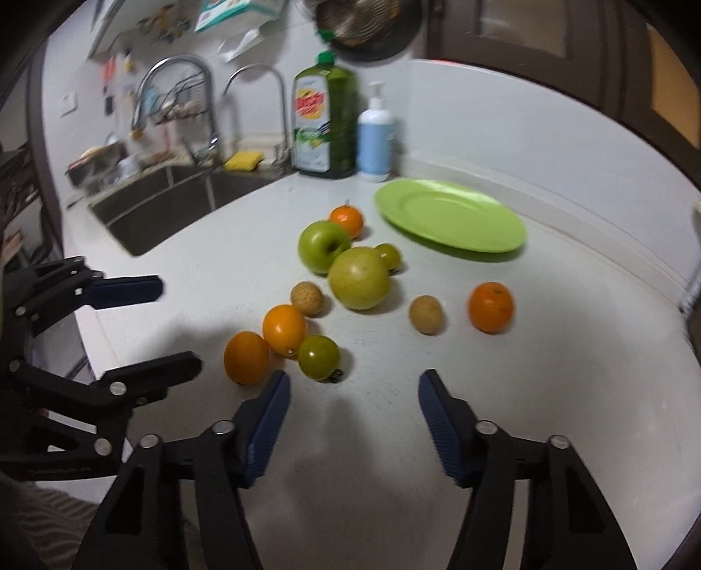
[request] Check whether the small green fruit measures more than 1.2 cm from side to side.
[reply] yes
[request] distance from camera to the small green fruit?
[reply] 16.3 cm
[request] The orange is how far from the camera?
[reply] 15.6 cm
